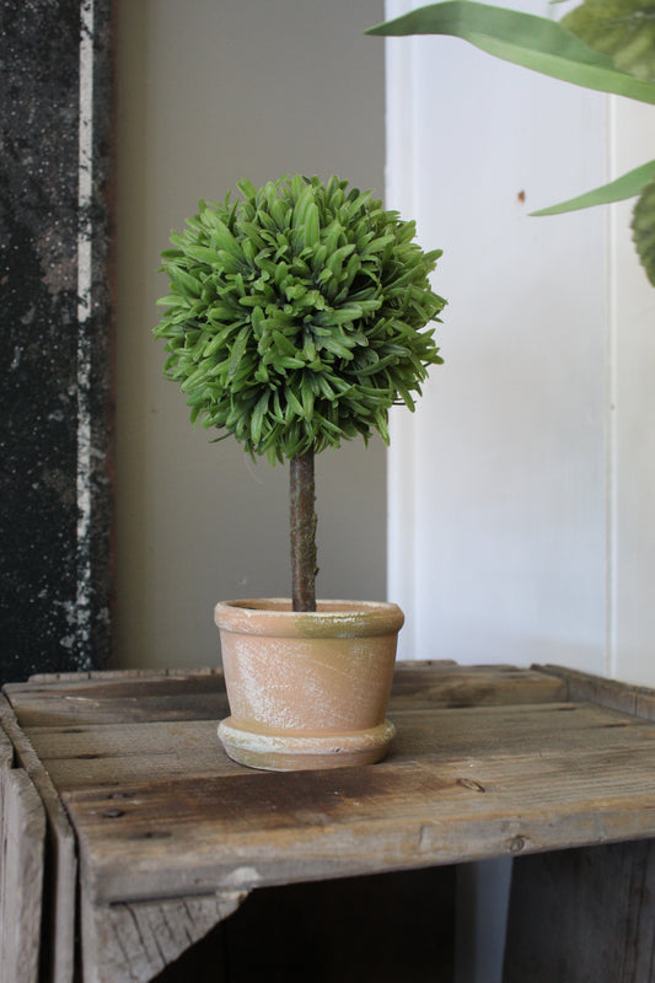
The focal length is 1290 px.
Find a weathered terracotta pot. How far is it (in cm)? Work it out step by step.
Location: (307, 682)
Edges: (221, 721), (393, 653)
Apparent size = sqrt((393 - 221)**2 + (721 - 653)**2) = 185 px
True size ~ 9.3 cm
Distance from the camera = focal length * true size / apparent size = 1290 * 9.3 / 185 = 64.8 cm
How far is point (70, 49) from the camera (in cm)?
97.8
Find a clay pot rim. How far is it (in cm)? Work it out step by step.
Location: (310, 619)
Edges: (214, 614), (403, 619)
Apparent size = sqrt((403 - 214)**2 + (619 - 614)**2) = 189 px
True size ~ 9.5 cm
Distance from the camera = focal length * true size / apparent size = 1290 * 9.5 / 189 = 64.8 cm
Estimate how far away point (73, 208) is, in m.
0.97
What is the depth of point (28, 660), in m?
0.95
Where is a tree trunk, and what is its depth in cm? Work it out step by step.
Location: (302, 532)
Edges: (302, 454), (304, 610)
Apparent size = sqrt((304 - 302)**2 + (610 - 454)**2) = 156 px
True size ~ 8.3 cm
Distance from the camera = focal length * true size / apparent size = 1290 * 8.3 / 156 = 68.6 cm
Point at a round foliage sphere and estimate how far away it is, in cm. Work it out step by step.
Location: (298, 315)
Edges: (167, 374), (440, 251)
Apparent size = sqrt((440 - 167)**2 + (374 - 251)**2) = 299 px
True size ~ 15.1 cm
Distance from the camera = focal length * true size / apparent size = 1290 * 15.1 / 299 = 65.1 cm
